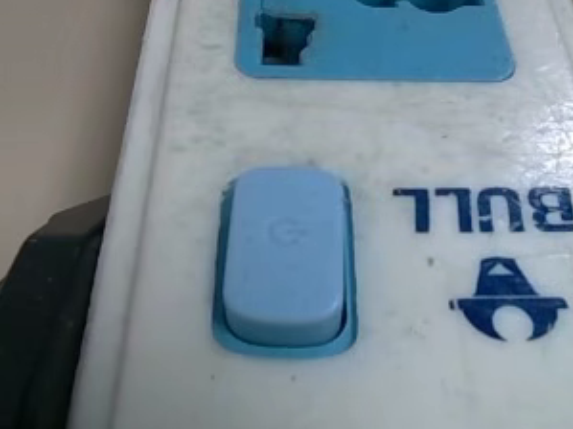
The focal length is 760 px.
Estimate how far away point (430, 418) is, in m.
0.062
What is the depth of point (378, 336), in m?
0.066
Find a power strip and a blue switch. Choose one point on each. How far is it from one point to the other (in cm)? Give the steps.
Power strip: at (391, 326), depth ≈ 6.7 cm
Blue switch: at (284, 288), depth ≈ 6.6 cm
Offset across the image ≈ 1.0 cm
Depth offset = 6.7 − 6.6 = 0.1 cm
Distance = √(offset across the image² + depth offset²) = √(1.0² + 0.1²) = 1.0 cm
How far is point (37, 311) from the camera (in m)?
0.069
